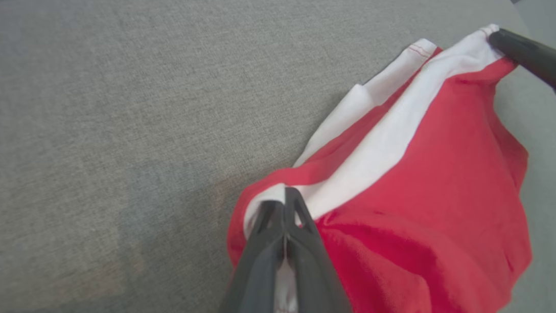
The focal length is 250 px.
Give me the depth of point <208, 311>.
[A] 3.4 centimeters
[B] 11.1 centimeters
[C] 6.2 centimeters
B
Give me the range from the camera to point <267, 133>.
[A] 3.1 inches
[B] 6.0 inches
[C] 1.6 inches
B
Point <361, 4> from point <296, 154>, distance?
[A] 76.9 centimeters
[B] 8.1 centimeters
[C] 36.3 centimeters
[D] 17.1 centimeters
D
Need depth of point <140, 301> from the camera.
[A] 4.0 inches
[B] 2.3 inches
A
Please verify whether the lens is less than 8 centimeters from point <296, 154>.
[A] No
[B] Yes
A
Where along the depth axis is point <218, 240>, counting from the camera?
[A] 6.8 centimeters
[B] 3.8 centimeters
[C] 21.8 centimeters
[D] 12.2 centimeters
D
